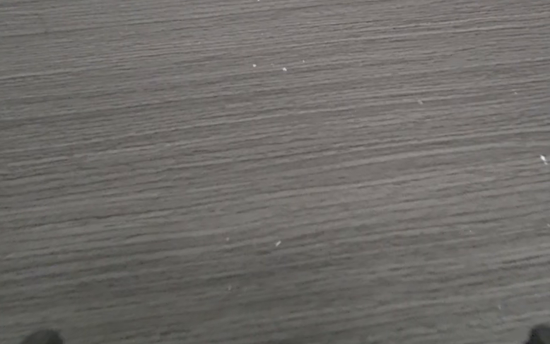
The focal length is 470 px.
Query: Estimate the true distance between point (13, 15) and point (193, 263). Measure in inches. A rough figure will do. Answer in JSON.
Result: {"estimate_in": 7}
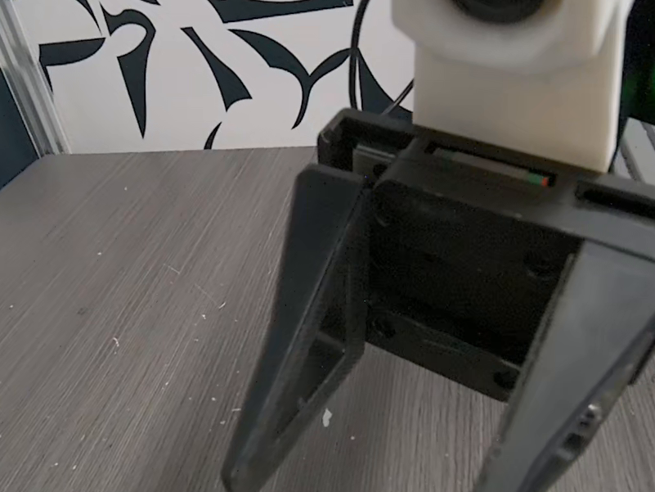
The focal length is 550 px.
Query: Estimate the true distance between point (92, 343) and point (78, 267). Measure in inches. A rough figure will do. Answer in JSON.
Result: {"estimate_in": 5}
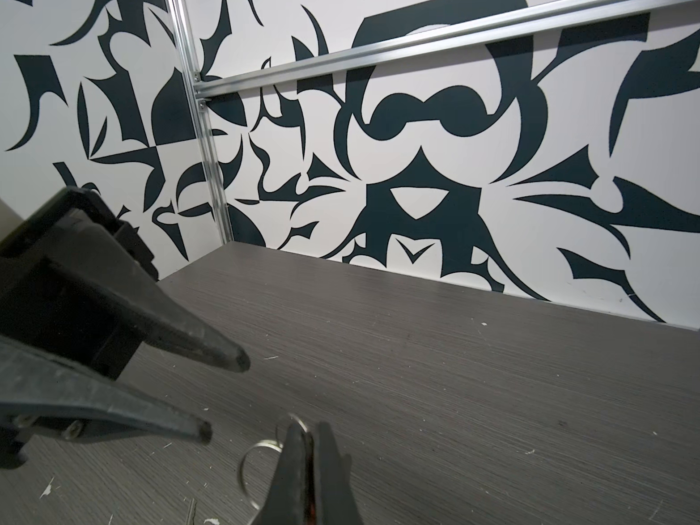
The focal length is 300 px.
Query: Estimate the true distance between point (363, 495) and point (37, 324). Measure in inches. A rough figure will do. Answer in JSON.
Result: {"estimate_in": 12}
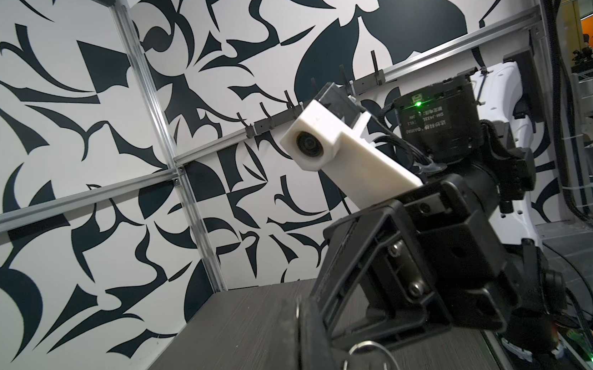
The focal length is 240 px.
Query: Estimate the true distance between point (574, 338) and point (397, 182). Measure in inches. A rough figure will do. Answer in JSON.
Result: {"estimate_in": 16}
